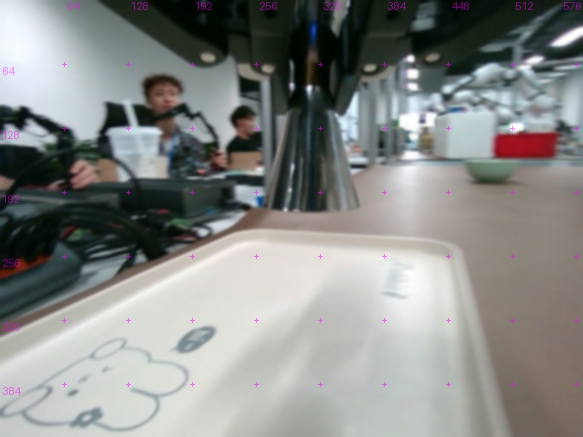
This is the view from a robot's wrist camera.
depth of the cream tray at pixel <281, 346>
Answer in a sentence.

The camera is 18 cm from the cream tray at pixel <281, 346>.

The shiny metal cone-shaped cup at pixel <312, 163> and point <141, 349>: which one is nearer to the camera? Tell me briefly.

Looks like the shiny metal cone-shaped cup at pixel <312, 163>.

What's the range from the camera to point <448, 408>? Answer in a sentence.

I'd say 13 cm.

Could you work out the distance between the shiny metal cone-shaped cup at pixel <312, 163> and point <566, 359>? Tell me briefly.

~16 cm

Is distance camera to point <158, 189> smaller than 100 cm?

yes

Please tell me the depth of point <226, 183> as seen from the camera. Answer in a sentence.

It's about 61 cm away.

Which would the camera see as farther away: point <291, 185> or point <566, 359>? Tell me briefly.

point <566, 359>

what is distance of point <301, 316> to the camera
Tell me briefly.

21 cm or so.

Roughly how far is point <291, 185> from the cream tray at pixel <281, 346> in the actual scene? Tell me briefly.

9 cm

